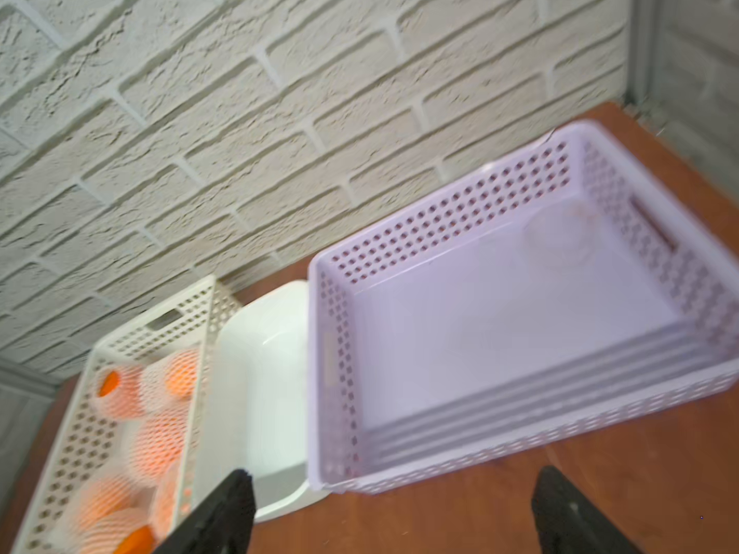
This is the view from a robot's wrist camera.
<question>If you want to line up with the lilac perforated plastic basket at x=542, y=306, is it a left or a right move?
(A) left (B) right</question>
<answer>(B)</answer>
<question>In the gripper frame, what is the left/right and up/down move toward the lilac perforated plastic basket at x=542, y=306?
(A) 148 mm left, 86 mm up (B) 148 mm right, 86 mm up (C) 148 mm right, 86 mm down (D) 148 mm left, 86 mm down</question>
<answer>(C)</answer>
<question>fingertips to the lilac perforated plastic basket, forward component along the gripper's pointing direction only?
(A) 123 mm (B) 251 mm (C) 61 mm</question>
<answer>(B)</answer>
